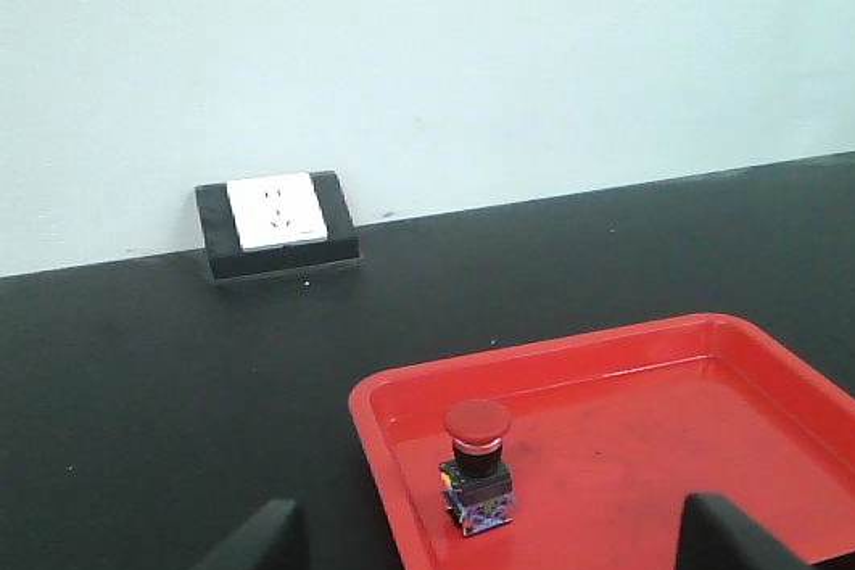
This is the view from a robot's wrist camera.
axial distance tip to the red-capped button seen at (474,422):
12 inches
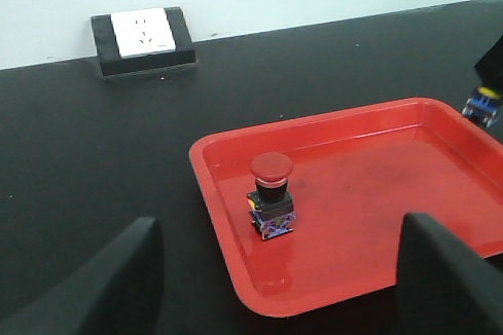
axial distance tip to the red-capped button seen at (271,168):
12 inches
